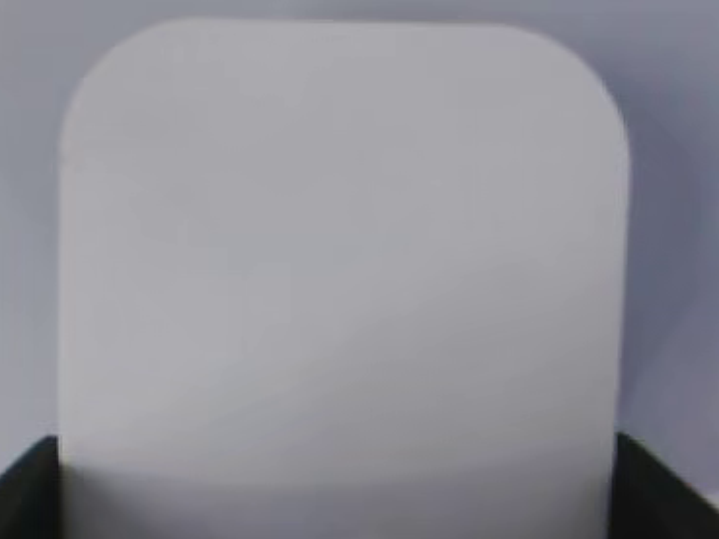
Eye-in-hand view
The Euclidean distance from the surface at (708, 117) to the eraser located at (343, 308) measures 2.3 inches.
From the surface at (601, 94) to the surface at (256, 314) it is 1.7 inches.
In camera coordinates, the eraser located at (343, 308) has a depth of 4.1 inches.
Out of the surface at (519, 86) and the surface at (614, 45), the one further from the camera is the surface at (614, 45).
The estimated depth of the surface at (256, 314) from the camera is 4.1 inches.
